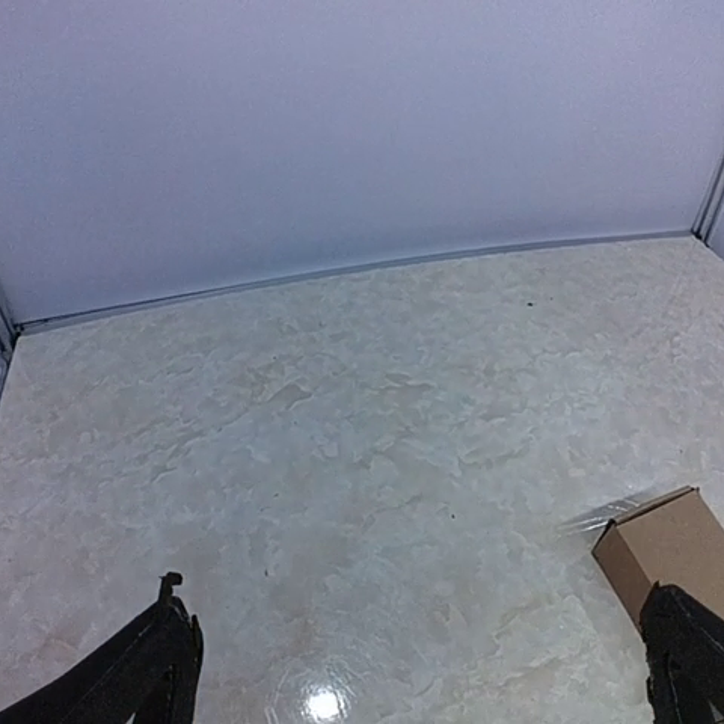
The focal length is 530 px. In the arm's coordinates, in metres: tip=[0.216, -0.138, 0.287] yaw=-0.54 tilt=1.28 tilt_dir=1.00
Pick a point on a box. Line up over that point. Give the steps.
Box: pixel (667, 542)
Where the gripper would land: below the image
Offset right in the image ≈ 0.219 m
Offset up in the image ≈ 0.137 m
Image right, in the arm's axes = (cos(yaw), sin(yaw)) = (cos(-0.54), sin(-0.54)) = (0.858, -0.514)
Image up, in the arm's axes = (-sin(yaw), cos(yaw)) = (0.514, 0.858)
Move = offset right · image right + offset up · image up = 0.219 · (0.858, -0.514) + 0.137 · (0.514, 0.858) = (0.258, 0.005) m
Goal = tip + move = (0.216, -0.138) + (0.258, 0.005) = (0.474, -0.133) m
Length of the move = √(0.258² + 0.005²) = 0.258 m
Lined up before moving (within 0.02 m)? 0.258 ≥ 0.02, so no
